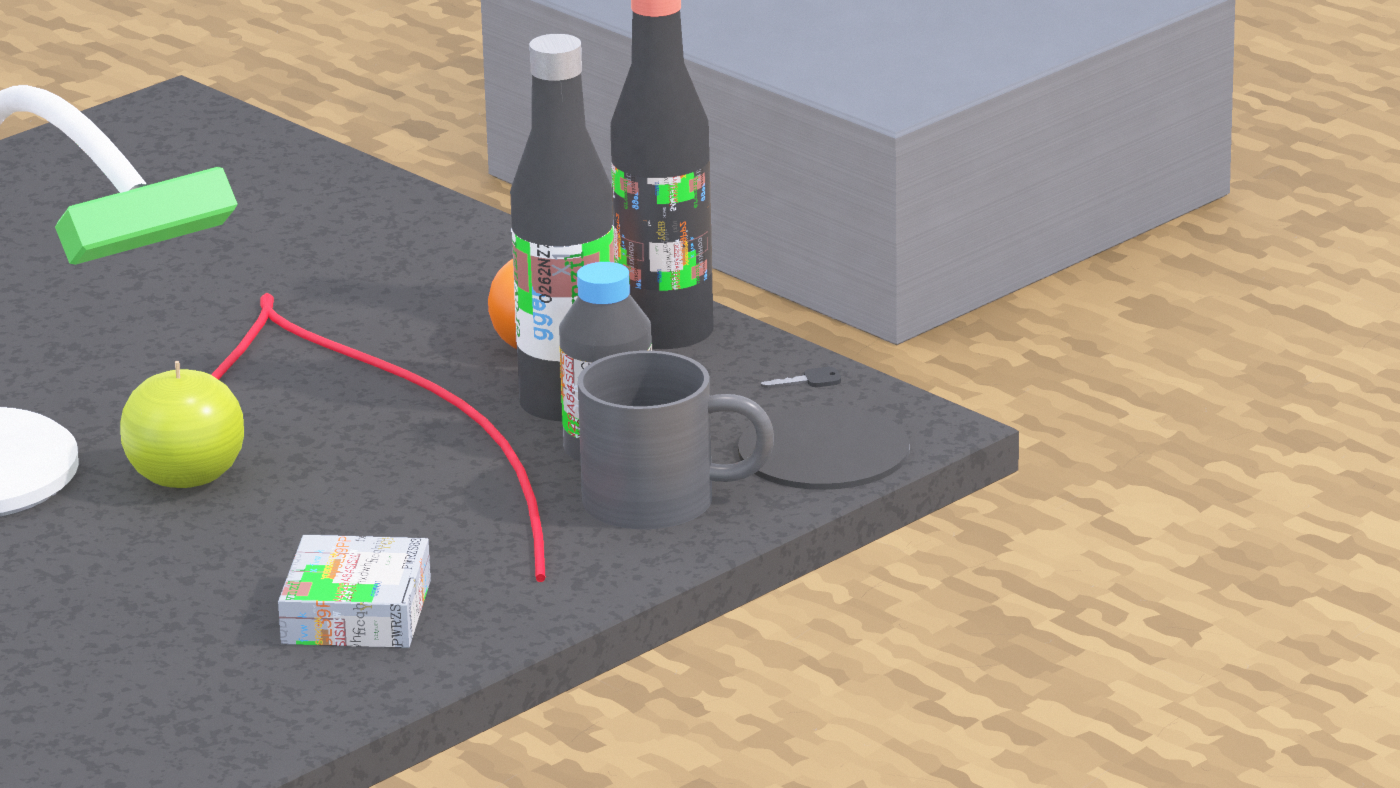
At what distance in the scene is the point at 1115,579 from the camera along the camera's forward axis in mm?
4004

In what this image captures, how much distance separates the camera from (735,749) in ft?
12.37

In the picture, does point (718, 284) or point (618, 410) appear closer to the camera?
point (618, 410)

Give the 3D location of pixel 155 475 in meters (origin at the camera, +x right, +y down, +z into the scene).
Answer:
(-0.315, 0.047, 2.798)

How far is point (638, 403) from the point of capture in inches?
110.51

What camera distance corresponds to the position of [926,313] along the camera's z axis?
174.01 inches

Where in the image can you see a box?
(354,591)

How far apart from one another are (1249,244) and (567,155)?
6.120 ft

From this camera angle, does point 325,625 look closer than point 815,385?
Yes

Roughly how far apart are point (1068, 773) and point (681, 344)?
87.2cm

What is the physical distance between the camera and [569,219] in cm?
282.9

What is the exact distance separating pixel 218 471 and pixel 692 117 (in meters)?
0.36

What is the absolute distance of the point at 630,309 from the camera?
9.219 feet

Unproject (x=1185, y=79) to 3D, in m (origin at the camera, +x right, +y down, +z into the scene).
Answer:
(0.460, -0.298, 4.582)

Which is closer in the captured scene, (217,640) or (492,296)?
(217,640)

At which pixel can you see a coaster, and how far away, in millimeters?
(829, 447), 2840 millimeters

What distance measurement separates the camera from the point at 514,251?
286.1cm

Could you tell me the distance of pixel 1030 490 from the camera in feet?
13.61

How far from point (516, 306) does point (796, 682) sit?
3.417ft
